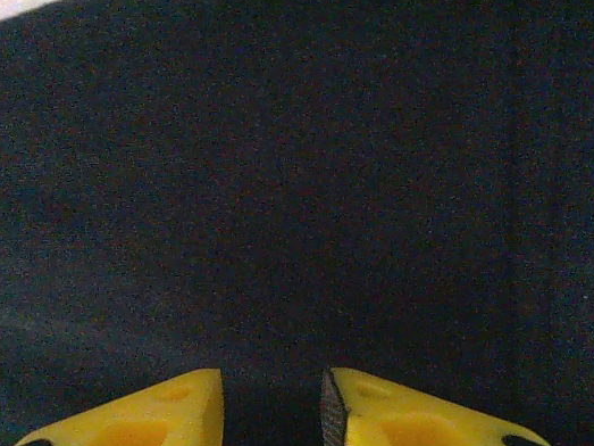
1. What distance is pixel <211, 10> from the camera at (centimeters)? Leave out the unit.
8.6
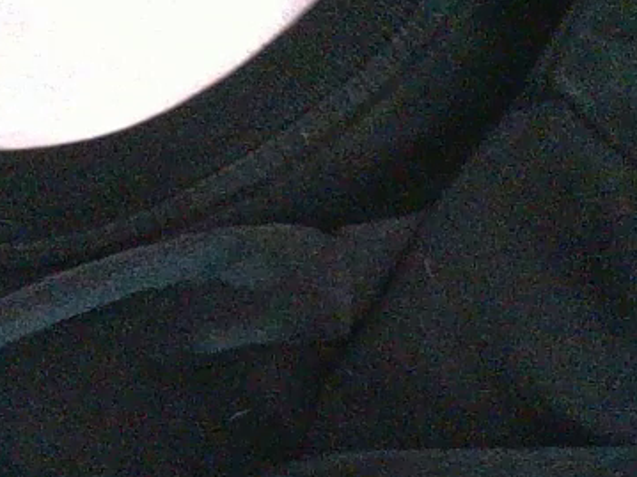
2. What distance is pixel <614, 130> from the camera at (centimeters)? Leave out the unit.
16.4
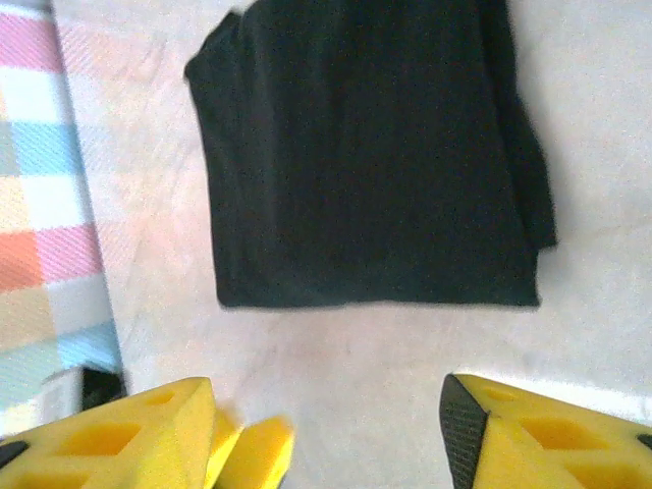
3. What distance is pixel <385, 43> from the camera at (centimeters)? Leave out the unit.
21.2
